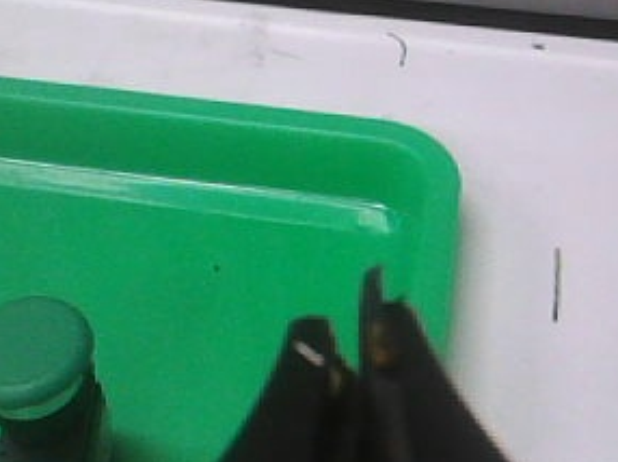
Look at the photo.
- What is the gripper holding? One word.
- Nothing
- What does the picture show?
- A dark gripper is over a green tray on a marked white surface, with a green-capped bottle at the lower left.
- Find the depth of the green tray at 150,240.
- 445 millimeters.
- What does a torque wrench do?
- It tightens a bolt or nut to a set amount of turning force.
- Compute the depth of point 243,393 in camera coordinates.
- 394 millimeters.
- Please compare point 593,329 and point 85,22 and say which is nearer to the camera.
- Point 593,329.
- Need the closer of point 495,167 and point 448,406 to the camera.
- Point 448,406.
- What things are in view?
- A tray, a capped bottle, gripper jaws and a white surface
